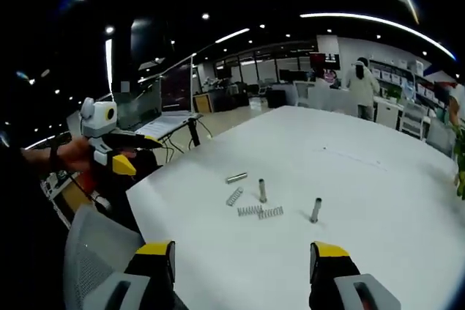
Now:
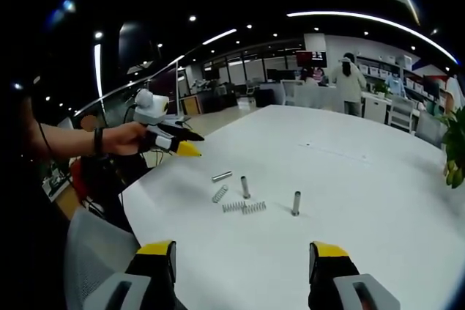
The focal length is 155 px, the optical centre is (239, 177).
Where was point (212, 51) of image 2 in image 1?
[225, 50]
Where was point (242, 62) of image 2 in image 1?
[255, 62]
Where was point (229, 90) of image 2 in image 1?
[241, 89]
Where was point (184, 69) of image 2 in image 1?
[196, 67]
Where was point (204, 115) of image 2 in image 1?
[216, 113]
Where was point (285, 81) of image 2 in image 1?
[298, 82]
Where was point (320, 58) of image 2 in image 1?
[333, 60]
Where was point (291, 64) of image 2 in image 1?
[303, 66]
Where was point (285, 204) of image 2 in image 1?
[303, 211]
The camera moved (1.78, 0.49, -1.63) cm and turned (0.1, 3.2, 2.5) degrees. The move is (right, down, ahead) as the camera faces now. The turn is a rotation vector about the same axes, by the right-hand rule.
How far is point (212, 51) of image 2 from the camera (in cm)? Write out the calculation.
Match in image 1: (225, 50)
Lens distortion: too large to triangulate
Estimated depth ≈ 456.8 cm
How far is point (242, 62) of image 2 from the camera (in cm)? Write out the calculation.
Match in image 1: (255, 62)
Lens distortion: too large to triangulate
Estimated depth ≈ 466.7 cm
